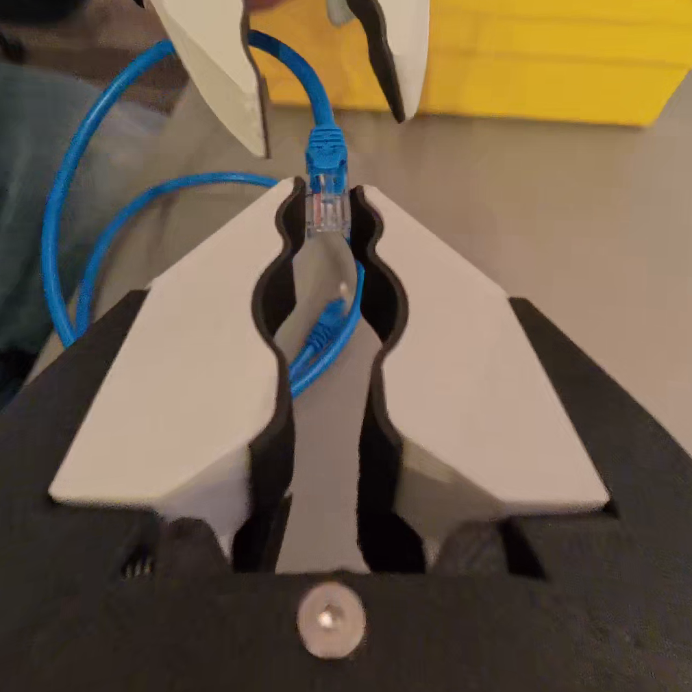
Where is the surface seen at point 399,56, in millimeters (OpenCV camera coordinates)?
(16, -87, 152)

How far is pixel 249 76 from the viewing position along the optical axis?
0.143 m

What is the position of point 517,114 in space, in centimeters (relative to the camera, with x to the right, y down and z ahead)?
(11.8, -16.1, 35.9)

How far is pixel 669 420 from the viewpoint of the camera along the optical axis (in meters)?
0.266

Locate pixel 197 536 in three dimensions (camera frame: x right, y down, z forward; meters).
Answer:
(-0.016, 0.019, 0.064)

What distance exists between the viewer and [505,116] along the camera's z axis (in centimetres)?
36.2

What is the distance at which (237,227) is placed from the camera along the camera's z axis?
10.9 centimetres

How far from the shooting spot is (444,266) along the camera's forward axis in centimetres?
10.2

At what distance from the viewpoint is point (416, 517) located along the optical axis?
79 mm

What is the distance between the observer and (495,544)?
0.064m

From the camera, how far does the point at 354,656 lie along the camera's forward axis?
0.054 meters

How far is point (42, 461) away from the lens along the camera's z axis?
0.070 meters
